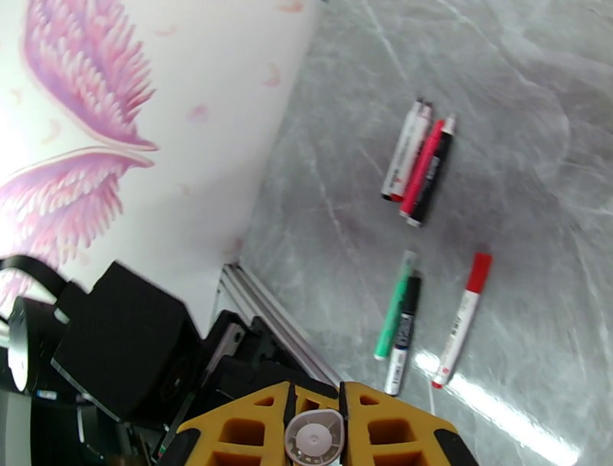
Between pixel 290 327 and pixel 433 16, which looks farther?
pixel 290 327

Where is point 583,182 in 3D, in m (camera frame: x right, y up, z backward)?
(0.242, 0.047, -0.208)

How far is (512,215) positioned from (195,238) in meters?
0.645

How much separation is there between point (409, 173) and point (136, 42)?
584mm

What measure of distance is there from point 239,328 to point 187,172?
22.34 inches

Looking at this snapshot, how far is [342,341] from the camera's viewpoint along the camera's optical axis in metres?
0.426

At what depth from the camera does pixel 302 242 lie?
0.535 metres

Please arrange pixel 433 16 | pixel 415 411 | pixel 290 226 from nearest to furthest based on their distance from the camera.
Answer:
pixel 415 411, pixel 433 16, pixel 290 226

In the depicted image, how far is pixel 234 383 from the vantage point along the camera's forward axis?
0.135 meters

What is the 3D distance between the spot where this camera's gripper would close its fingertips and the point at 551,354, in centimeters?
24.8

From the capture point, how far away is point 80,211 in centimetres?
54.7

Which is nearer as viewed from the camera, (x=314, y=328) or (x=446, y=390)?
(x=446, y=390)

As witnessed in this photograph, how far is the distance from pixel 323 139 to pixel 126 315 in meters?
0.492

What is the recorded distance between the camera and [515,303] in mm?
253

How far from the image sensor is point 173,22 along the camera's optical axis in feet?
1.667

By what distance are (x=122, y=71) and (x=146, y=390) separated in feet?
2.181

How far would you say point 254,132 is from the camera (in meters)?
0.696

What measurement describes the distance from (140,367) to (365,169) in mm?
410

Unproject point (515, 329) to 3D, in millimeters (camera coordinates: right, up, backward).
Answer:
(186, -88, -248)

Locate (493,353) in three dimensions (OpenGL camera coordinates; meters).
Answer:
(0.172, -0.114, -0.260)

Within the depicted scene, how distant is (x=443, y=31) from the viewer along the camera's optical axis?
349mm

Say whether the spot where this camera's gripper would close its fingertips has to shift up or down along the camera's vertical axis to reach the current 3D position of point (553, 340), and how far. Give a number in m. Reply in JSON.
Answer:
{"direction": "down", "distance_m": 0.045}

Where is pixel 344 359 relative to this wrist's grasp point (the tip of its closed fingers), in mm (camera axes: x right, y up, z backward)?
(37, -120, -327)

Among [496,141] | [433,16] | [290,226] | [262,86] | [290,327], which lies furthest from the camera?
[262,86]

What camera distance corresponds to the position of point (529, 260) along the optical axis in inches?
9.76

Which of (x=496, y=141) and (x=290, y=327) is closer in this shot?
(x=496, y=141)

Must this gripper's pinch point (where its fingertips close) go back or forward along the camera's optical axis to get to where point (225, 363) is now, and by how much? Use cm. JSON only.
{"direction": "forward", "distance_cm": 5.2}
